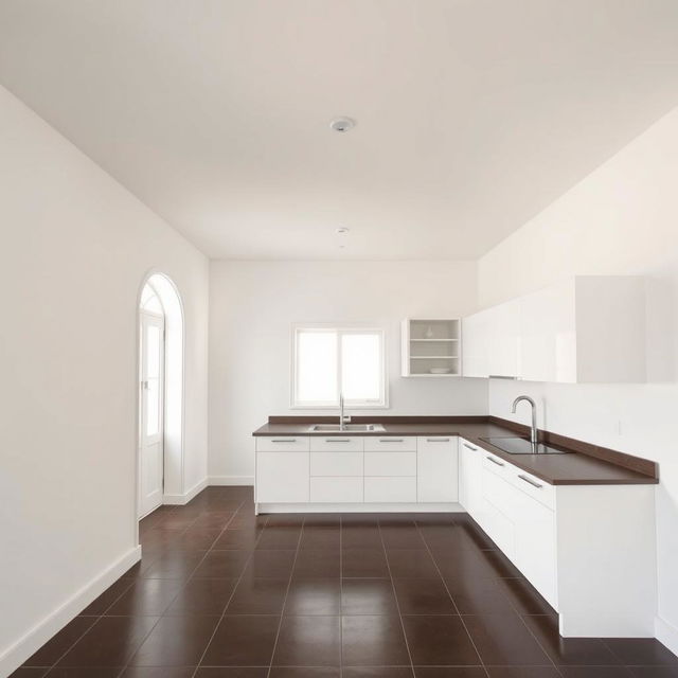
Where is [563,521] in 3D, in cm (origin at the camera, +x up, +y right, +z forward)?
(-100, 123, 273)

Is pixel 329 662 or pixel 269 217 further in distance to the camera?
pixel 269 217

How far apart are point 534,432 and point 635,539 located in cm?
138

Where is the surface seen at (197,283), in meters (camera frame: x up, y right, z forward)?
(0.62, -1.59, 5.57)

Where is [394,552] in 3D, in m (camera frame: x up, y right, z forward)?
(-1.70, 0.44, 3.94)

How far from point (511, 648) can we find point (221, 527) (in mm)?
2756

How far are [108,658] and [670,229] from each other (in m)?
3.63

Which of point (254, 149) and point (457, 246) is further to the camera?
point (457, 246)

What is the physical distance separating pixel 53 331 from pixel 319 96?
191cm

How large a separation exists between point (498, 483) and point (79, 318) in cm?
312

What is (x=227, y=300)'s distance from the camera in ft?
19.7

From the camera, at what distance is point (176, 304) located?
5.05 m

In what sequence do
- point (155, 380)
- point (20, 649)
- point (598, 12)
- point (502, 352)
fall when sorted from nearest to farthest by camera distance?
point (598, 12), point (20, 649), point (502, 352), point (155, 380)

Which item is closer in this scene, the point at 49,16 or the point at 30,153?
the point at 49,16

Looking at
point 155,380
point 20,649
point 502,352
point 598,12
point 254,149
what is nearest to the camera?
point 598,12

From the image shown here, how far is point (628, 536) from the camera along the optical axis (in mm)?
2697

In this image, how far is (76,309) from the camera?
2.99m

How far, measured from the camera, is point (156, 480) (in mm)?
5043

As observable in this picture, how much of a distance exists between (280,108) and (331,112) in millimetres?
264

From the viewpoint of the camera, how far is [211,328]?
6.00 meters

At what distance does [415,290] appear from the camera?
19.7 feet

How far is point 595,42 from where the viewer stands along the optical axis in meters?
2.03

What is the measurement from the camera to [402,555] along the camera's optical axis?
12.7 feet
